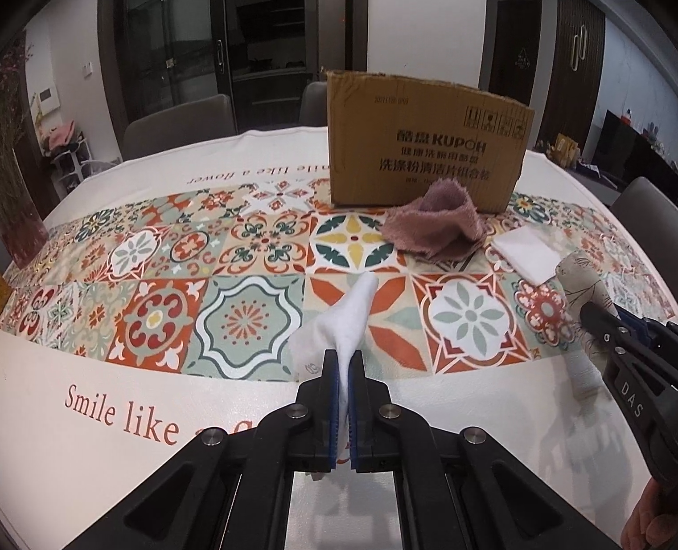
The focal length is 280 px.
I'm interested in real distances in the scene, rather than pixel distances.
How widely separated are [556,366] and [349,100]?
0.295 meters

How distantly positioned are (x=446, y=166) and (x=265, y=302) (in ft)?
0.758

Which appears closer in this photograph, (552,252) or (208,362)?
(208,362)

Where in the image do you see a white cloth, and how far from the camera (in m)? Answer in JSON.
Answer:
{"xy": [346, 324], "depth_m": 0.122}

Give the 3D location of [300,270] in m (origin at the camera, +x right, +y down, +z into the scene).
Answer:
(-0.034, -0.004, 0.239)

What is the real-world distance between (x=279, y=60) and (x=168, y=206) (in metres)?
3.399

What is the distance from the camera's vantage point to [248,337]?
19.2cm

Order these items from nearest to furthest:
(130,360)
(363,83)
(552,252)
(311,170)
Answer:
(130,360) < (363,83) < (552,252) < (311,170)

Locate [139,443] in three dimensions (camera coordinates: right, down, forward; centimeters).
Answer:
(-14.0, 11.5, 12.5)

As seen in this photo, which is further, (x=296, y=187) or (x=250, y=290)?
(x=296, y=187)

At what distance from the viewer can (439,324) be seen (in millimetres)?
198

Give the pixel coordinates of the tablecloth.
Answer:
[55,377]

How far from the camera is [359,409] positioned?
78 millimetres

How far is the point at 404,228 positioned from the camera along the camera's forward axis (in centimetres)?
24.1

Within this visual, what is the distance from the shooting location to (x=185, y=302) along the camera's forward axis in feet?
0.702

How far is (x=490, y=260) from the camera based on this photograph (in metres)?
0.250

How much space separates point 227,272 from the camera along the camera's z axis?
23.8 centimetres

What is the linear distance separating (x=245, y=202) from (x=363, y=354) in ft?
0.818

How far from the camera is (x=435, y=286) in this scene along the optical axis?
0.739 ft
